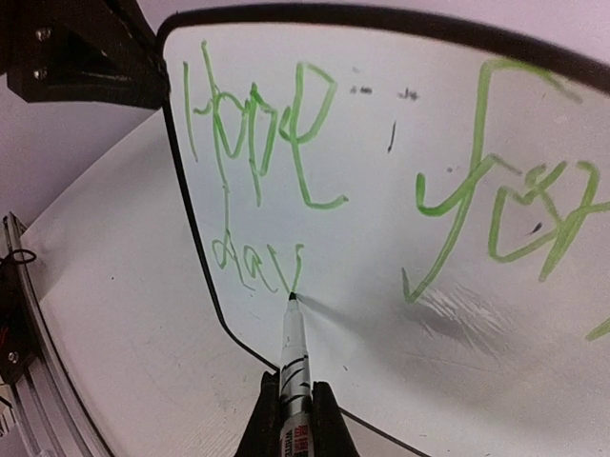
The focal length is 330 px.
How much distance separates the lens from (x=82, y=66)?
119mm

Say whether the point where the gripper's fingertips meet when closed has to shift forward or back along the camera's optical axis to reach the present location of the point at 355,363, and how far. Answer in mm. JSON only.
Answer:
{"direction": "forward", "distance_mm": 57}

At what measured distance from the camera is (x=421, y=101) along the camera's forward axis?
0.231 feet

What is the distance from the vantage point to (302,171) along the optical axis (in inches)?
4.15

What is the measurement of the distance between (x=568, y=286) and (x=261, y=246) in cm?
11.7

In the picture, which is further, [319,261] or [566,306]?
[319,261]

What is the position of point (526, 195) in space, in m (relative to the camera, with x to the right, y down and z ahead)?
(0.055, -0.008, 0.065)

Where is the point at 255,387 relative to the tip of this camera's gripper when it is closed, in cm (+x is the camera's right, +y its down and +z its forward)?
(-3.4, 6.7, 13.3)

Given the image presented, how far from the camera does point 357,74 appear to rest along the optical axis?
0.076m

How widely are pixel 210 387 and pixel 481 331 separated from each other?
0.210 metres

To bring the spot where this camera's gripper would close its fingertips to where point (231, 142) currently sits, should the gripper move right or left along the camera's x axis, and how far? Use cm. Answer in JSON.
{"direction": "left", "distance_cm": 2.7}

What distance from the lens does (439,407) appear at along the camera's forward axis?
0.129m

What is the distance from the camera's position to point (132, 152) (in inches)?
17.85

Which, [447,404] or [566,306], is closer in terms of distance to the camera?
[566,306]

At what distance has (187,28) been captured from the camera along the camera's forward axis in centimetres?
9.8

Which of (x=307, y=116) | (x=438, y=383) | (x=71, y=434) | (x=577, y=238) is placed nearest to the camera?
(x=577, y=238)

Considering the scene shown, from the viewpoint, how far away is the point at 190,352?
0.252 metres

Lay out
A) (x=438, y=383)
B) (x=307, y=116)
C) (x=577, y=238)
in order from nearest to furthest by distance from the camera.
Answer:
(x=577, y=238) < (x=307, y=116) < (x=438, y=383)

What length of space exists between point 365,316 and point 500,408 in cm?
7.3

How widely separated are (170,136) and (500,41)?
134mm

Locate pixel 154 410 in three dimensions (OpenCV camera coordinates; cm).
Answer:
(-11.8, 14.9, 22.5)

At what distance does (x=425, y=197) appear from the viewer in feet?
0.276

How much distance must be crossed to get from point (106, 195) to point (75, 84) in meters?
0.335

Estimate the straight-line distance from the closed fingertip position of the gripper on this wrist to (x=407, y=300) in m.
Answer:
0.047

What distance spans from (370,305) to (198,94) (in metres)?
0.103

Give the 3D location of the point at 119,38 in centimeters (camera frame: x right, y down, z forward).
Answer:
(-7.0, -7.5, 10.0)

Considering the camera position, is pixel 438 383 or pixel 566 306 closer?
pixel 566 306
